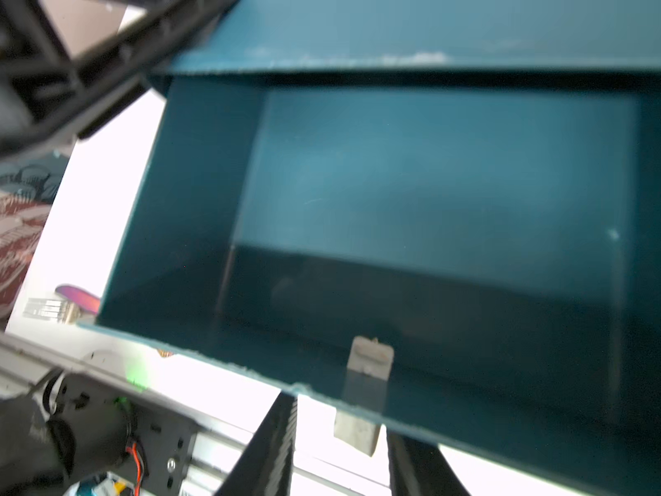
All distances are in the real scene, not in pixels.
(1) Give an estimate of the distance between the spot at pixel (493, 39) and the spot at pixel (123, 90).
Solution: around 10.7 cm
(2) From the camera, how far is the spot at pixel (493, 39)?
Solution: around 6.9 cm
(3) What's the length of the vector from the spot at pixel (229, 65) to the spot at pixel (88, 279)?
Solution: around 43.3 cm
(4) What distance is the spot at pixel (123, 90) from the camera at?
Solution: around 8.7 cm
(5) Compute the norm of the vector from the spot at pixel (254, 186) to the spot at pixel (134, 213).
Solution: around 5.9 cm
